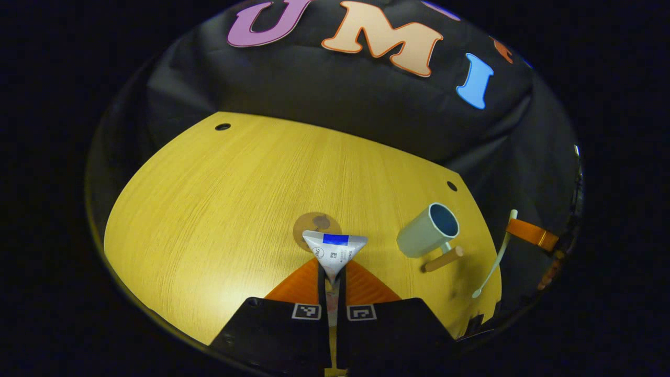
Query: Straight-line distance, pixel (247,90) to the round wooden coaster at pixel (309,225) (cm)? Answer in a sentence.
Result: As the crow flies, pixel (247,90) to the round wooden coaster at pixel (309,225) is 55.0 centimetres.
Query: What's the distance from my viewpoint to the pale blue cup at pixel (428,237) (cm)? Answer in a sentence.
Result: In camera coordinates, the pale blue cup at pixel (428,237) has a depth of 21.4 centimetres.
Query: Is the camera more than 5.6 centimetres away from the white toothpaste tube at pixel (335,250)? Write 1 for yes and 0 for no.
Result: 1
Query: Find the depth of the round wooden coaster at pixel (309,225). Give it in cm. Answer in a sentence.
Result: The camera sees the round wooden coaster at pixel (309,225) at a depth of 26.3 centimetres.
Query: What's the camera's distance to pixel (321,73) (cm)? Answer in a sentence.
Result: From where the picture was taken, pixel (321,73) is about 38.4 centimetres away.
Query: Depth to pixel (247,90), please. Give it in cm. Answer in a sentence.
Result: The camera sees pixel (247,90) at a depth of 41.5 centimetres.
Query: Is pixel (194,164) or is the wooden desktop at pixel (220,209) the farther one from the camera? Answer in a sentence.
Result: Between pixel (194,164) and the wooden desktop at pixel (220,209), the one lying at greater depth is pixel (194,164).
